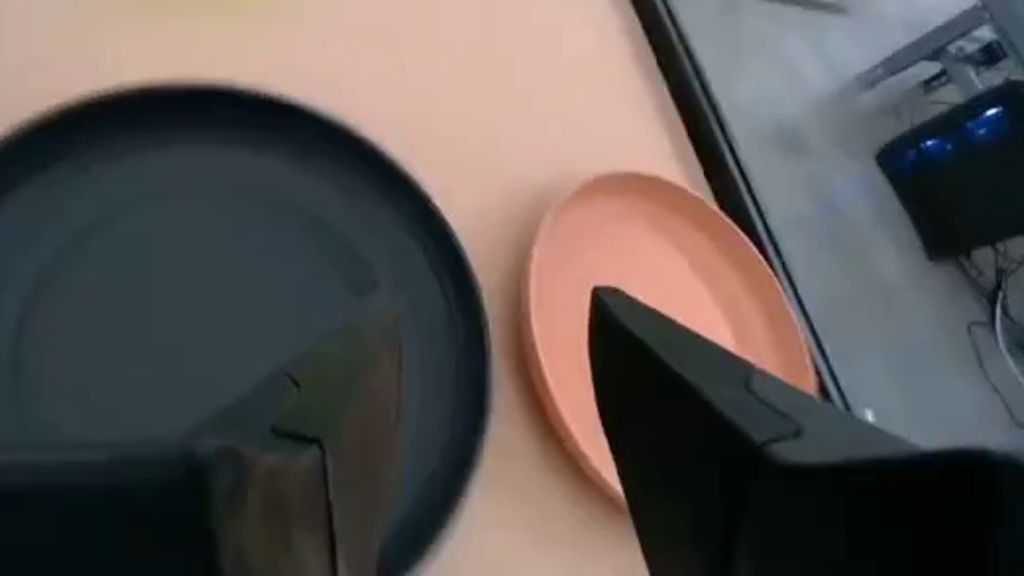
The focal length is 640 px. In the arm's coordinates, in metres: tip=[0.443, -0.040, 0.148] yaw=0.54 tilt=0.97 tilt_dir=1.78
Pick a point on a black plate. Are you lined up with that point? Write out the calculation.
Black plate: at (144, 289)
Going straight down, the gripper lands at: (290, 469)
Offset right in the image ≈ -0.059 m
Offset up in the image ≈ 0.055 m
Image right, in the arm's axes = (cos(yaw), sin(yaw)) = (cos(0.54), sin(0.54)) = (0.858, 0.514)
Image up, in the arm's axes = (-sin(yaw), cos(yaw)) = (-0.514, 0.858)
Move = offset right * image right + offset up * image up = -0.059 * (0.858, 0.514) + 0.055 * (-0.514, 0.858) = (-0.079, 0.017) m
Target = tip + move = (0.443, -0.040) + (-0.079, 0.017) = (0.364, -0.023) m
Distance to move = sqrt((-0.079)^2 + 0.017^2) = 0.081 m
Lined up (within 0.02 m)? 0.081 >= 0.02, so no
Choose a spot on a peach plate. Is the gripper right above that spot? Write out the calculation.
Peach plate: at (673, 262)
Going straight down, the gripper lands at: (290, 469)
Offset right in the image ≈ 0.200 m
Offset up in the image ≈ 0.123 m
Image right, in the arm's axes = (cos(yaw), sin(yaw)) = (cos(0.54), sin(0.54)) = (0.858, 0.514)
Image up, in the arm's axes = (-sin(yaw), cos(yaw)) = (-0.514, 0.858)
Move = offset right * image right + offset up * image up = 0.200 * (0.858, 0.514) + 0.123 * (-0.514, 0.858) = (0.108, 0.208) m
Target = tip + move = (0.443, -0.040) + (0.108, 0.208) = (0.551, 0.168) m
Distance to move = sqrt(0.108^2 + 0.208^2) = 0.234 m
Lined up (within 0.02 m)? 0.234 >= 0.02, so no
